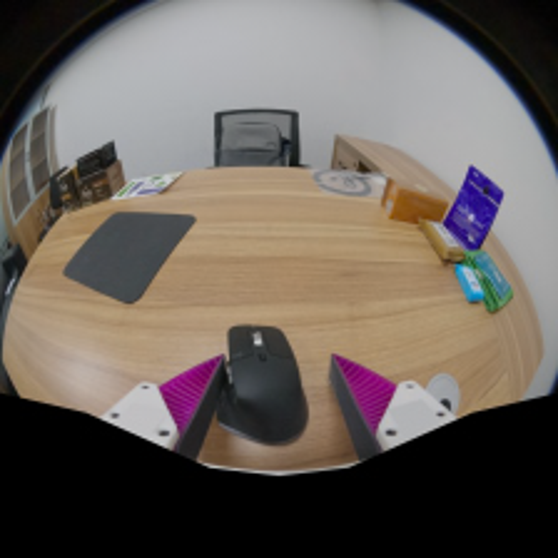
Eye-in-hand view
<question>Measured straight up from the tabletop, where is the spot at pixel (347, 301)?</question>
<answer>around 0 centimetres</answer>
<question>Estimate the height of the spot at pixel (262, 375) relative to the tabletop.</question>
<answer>around 5 centimetres</answer>
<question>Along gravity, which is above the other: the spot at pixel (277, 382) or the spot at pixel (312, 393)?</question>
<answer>the spot at pixel (277, 382)</answer>
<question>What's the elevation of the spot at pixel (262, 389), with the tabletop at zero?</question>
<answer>around 5 centimetres</answer>
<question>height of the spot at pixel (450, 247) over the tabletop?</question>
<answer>around 3 centimetres</answer>
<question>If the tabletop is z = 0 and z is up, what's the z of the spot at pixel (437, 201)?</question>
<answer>around 7 centimetres</answer>
